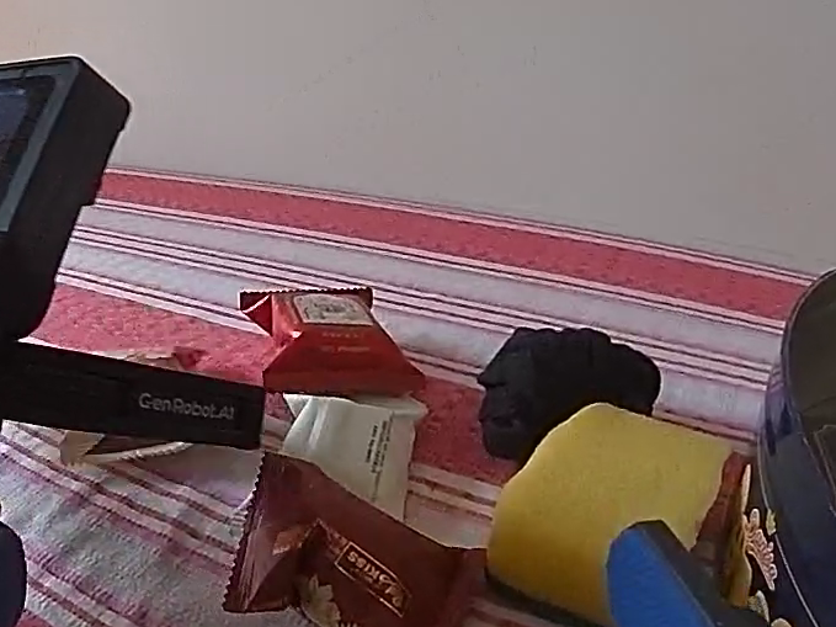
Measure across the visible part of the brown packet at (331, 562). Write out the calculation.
Physical size ≈ 6.3 cm
Edge pixels: (242, 524), (465, 621)
Size in the image = sqrt((465 - 242)^2 + (621 - 524)^2) = 243 px
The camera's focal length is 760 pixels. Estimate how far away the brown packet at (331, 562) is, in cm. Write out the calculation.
Distance = focal length * physical size / size in the image = 760 * 6.3 / 243 = 19.7 cm
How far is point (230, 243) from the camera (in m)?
0.426
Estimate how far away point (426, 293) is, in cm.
35.4
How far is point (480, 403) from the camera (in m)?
0.271
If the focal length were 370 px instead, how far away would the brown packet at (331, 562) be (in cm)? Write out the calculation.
Distance = focal length * physical size / size in the image = 370 * 6.3 / 243 = 9.6 cm
